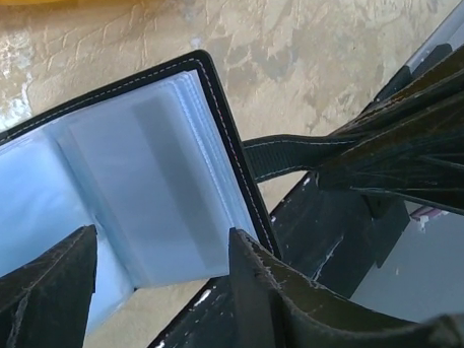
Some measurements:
Would a gripper entering from the left border of the photo reach the card holder at (136,148) sooner than one entering from the right border?

yes

If this photo were flipped top-to-bottom, on which side of centre would the card holder at (136,148) be: left or right?

left

